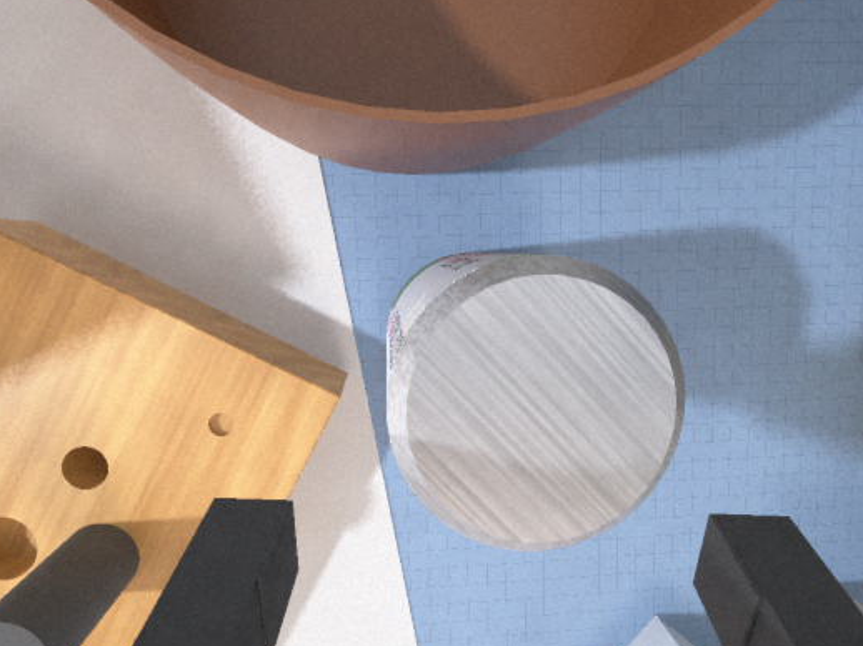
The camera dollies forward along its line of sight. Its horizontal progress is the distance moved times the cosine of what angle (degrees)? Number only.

82

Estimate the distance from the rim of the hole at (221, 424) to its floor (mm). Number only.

3

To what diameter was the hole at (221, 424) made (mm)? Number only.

8

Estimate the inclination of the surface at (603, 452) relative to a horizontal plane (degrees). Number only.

0

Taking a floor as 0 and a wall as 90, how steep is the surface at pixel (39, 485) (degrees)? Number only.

0

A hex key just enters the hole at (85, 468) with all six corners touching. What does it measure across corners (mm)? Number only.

15

